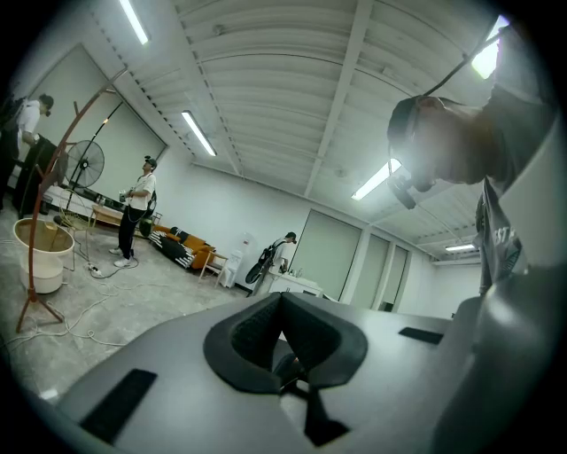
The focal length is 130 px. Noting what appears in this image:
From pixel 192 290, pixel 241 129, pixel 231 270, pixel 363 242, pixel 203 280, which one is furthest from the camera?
pixel 363 242

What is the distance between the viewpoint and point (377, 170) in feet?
4.703

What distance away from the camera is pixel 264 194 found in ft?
11.275

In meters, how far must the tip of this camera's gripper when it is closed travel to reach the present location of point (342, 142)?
2.119

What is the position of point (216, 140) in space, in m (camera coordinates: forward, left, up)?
(2.509, 1.425, 1.940)

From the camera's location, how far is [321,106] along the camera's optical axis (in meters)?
1.227

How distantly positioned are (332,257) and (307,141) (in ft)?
8.768

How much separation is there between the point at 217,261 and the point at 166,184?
8.964ft

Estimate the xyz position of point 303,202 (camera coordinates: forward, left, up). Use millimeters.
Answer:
(3429, -592, 653)

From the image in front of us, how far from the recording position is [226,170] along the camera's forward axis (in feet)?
11.166

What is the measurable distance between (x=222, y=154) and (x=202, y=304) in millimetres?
3302

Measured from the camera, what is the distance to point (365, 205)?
2.802m

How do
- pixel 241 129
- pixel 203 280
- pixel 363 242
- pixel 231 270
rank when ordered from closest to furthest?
pixel 241 129, pixel 203 280, pixel 231 270, pixel 363 242

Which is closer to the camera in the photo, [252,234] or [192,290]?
[192,290]

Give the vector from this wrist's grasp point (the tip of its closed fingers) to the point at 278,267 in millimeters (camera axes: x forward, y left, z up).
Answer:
(2384, 48, -707)

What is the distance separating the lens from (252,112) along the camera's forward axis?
1.600 meters

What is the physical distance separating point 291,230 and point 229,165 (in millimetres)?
2479

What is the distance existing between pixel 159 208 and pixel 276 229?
3505 mm

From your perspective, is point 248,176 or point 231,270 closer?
point 231,270

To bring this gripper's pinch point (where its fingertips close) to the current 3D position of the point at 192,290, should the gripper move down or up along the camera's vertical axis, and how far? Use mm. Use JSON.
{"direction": "down", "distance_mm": 967}

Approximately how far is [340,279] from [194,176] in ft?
16.717

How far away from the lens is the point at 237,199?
133.94 inches

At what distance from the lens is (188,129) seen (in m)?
2.337

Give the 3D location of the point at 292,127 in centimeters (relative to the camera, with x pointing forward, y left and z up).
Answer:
(168.0, -17.6, 146.3)

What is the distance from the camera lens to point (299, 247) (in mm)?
3261

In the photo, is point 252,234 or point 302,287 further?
point 252,234

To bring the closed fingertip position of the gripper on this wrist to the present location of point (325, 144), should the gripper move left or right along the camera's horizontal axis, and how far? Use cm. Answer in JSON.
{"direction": "right", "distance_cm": 58.6}
